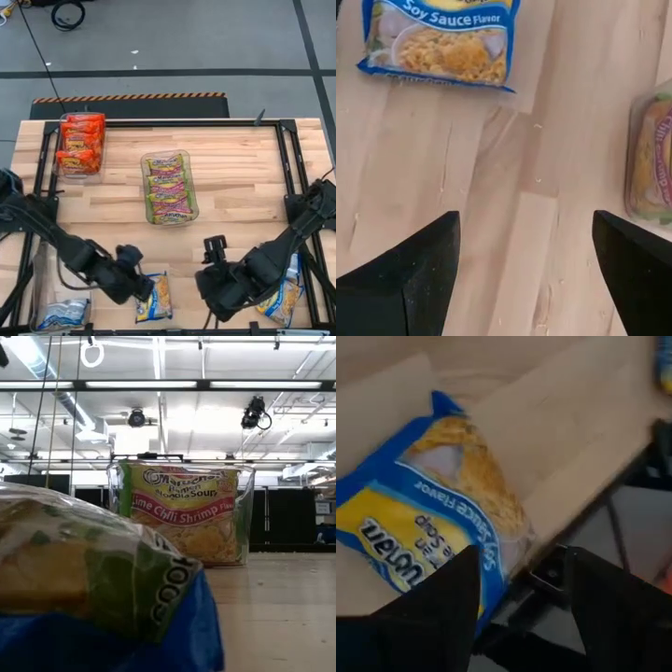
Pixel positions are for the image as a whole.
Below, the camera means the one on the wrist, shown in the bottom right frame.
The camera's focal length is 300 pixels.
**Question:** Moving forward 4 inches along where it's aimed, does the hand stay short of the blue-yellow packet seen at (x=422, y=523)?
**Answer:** nope

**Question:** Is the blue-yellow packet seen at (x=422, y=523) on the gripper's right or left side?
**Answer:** left

